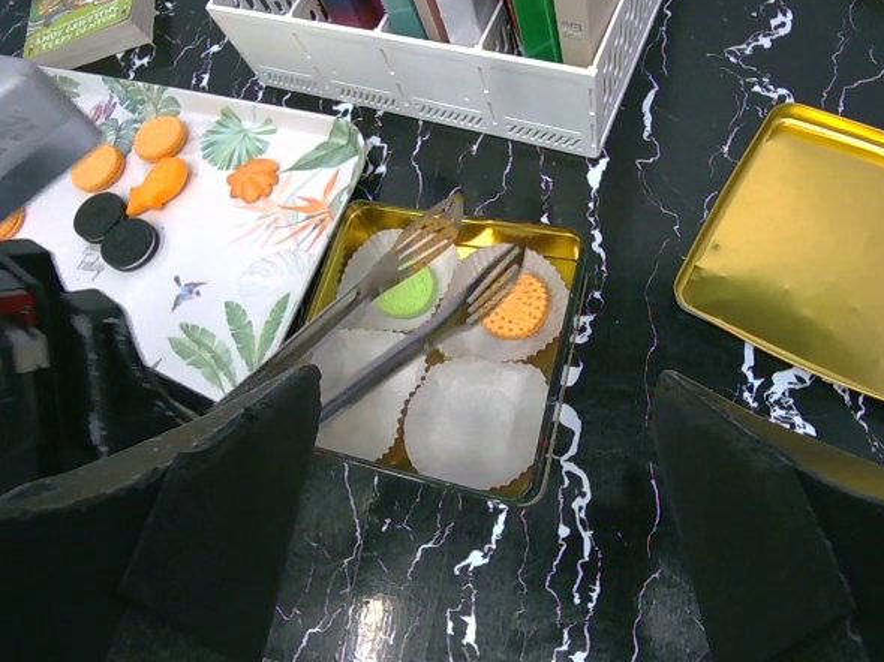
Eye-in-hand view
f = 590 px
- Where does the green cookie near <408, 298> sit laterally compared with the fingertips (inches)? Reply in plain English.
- The left/right gap between the gripper fingers and the green cookie near <408, 298> measures 2.1 in left.
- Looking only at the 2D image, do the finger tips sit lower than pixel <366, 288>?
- Yes.
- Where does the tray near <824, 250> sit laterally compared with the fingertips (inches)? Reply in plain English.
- The left/right gap between the gripper fingers and the tray near <824, 250> measures 8.9 in right.
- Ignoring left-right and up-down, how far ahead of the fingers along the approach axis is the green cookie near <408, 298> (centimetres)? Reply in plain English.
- In the gripper's forward direction, the gap from the tips to the green cookie near <408, 298> measures 19.4 cm.
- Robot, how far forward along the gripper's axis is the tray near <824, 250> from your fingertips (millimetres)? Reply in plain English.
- The forward offset of the tray near <824, 250> from the gripper's fingertips along the approach axis is 194 mm.
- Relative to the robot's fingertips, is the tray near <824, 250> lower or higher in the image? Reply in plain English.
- In the image, the tray near <824, 250> appears higher than the robot's fingertips.
